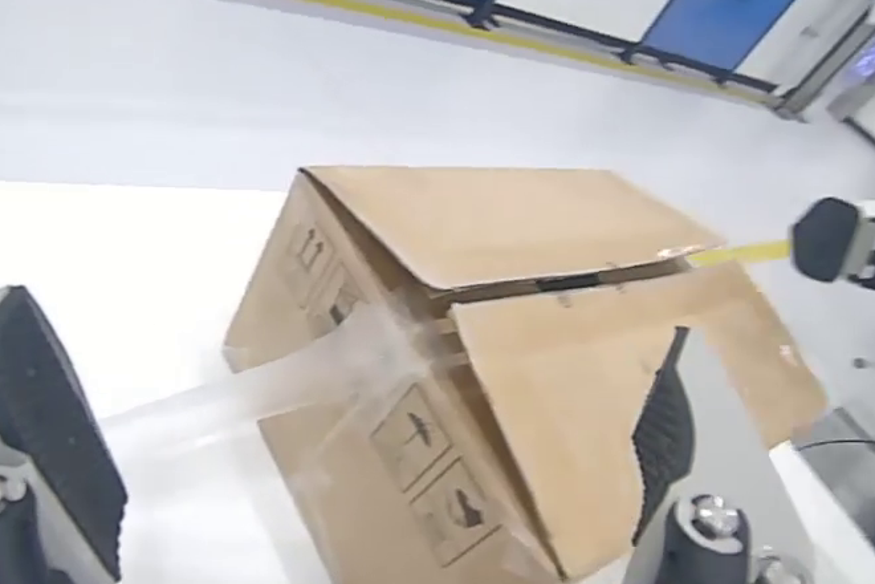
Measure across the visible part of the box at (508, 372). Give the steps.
True span ≈ 24.0 cm
Endpoints: (400, 168), (609, 561)
Span in pixels = √((609 - 400)² + (561 - 168)²) = 445 px
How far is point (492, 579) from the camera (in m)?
0.263
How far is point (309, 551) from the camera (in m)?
0.376
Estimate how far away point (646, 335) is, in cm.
35.9
